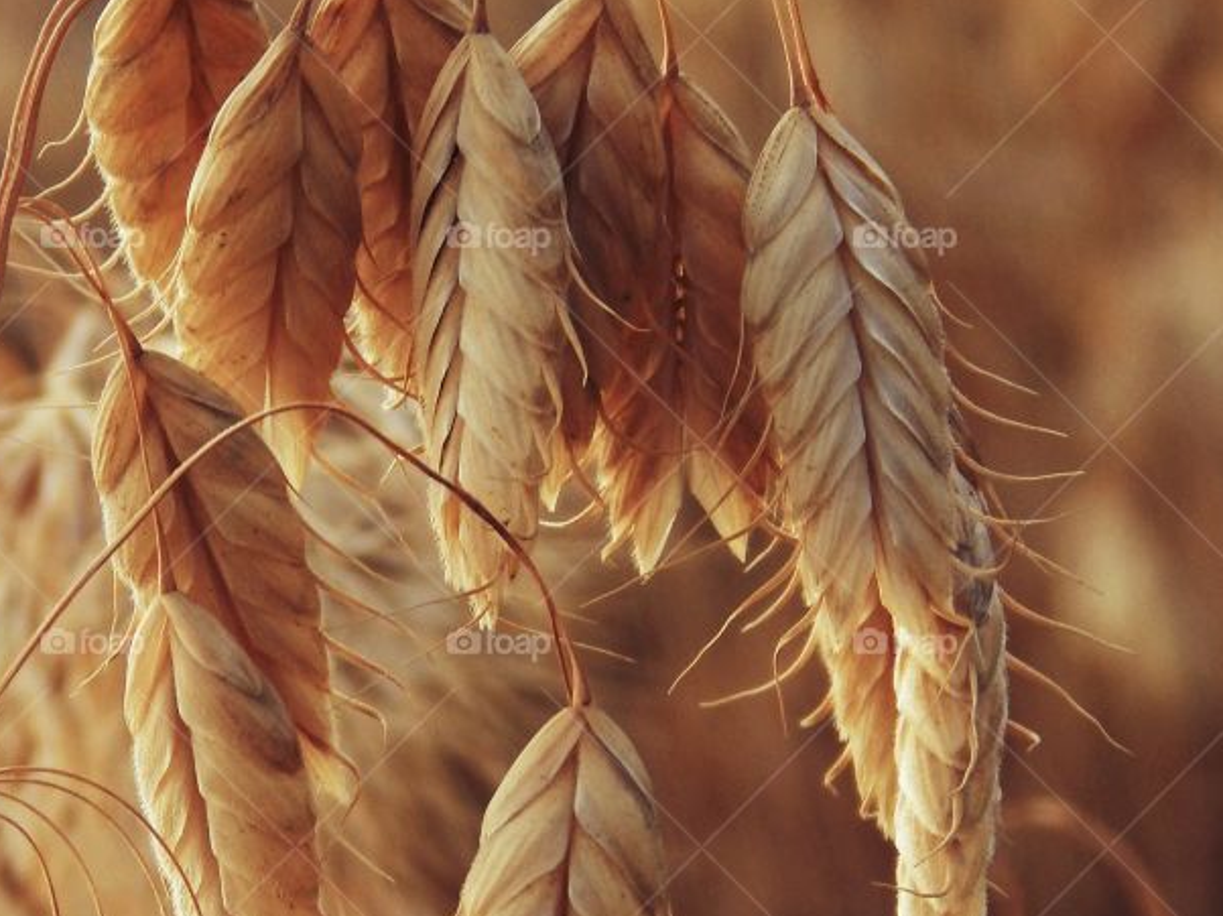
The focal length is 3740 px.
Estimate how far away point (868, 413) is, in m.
0.138
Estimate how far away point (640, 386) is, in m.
0.150
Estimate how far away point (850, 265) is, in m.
0.141
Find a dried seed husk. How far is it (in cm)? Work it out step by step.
Pixel: (486, 309)
Endpoints: (480, 29), (492, 622)
Size in the image = sqrt((492 - 480)^2 + (622 - 29)^2) = 593 px
Real size: about 2.2 cm
Distance = focal length * real size / size in the image = 3740 * 2.2 / 593 = 13.9 cm
